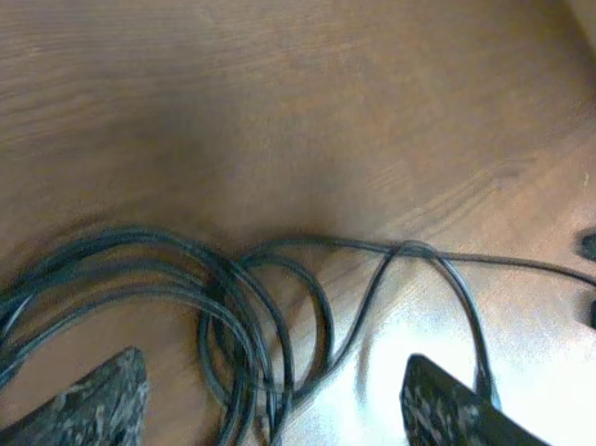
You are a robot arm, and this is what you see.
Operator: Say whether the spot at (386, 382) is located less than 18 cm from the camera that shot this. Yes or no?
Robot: No.
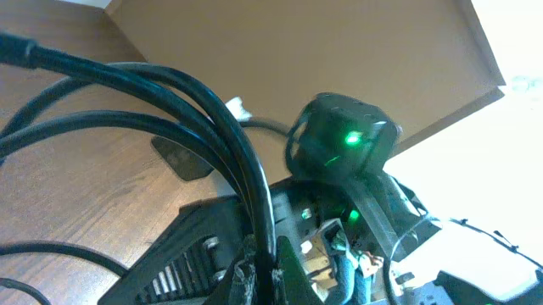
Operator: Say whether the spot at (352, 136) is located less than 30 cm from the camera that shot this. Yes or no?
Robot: Yes.
